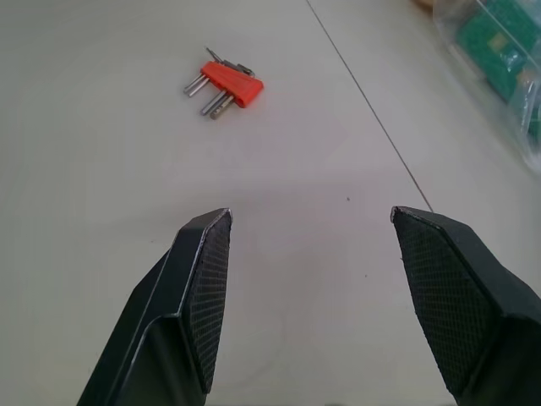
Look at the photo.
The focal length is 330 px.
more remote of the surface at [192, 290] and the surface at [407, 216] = surface at [407, 216]
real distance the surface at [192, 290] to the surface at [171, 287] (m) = 0.004
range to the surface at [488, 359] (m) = 0.060
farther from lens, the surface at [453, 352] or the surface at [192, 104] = surface at [192, 104]
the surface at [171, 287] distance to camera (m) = 0.063
